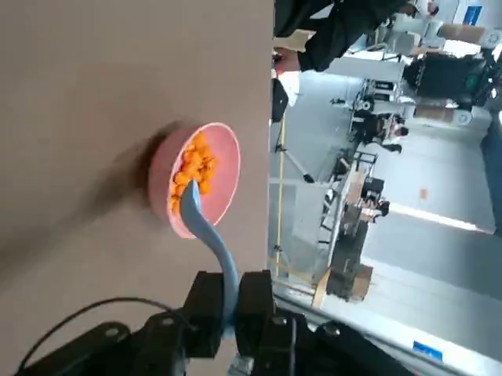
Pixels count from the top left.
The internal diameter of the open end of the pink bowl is 13.2 cm.
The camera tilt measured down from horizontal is 22°.
